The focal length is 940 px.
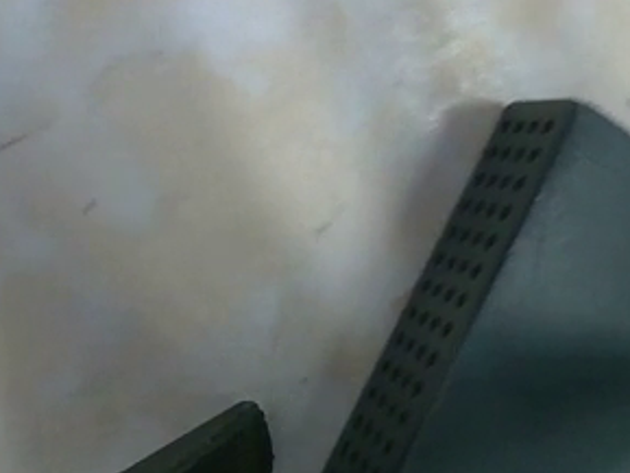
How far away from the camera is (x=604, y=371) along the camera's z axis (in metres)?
0.14

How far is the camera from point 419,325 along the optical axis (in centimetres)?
15.3

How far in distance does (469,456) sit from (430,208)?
4.4 centimetres

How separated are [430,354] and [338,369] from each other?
0.068ft

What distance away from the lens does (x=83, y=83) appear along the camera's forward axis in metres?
0.15

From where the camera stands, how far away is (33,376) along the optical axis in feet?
0.49

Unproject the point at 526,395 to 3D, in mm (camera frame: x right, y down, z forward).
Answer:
(32, 24, 141)

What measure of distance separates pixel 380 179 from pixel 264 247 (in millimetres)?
22

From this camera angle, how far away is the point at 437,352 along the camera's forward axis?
0.472 ft

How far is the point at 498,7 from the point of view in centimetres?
16.1

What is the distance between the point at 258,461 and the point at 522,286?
48mm

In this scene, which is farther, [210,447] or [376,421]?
[376,421]

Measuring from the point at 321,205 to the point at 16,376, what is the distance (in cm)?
5.2

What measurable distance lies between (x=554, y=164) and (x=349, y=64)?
0.04m

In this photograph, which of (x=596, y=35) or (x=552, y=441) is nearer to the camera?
(x=552, y=441)

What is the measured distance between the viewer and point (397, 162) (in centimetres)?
15.9

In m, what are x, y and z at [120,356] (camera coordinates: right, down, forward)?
(-0.028, 0.019, 0.152)

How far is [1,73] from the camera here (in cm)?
14.5

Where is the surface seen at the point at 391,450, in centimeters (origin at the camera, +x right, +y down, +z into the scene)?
(1.2, 3.2, 14.2)

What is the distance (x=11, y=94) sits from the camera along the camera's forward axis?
0.476ft
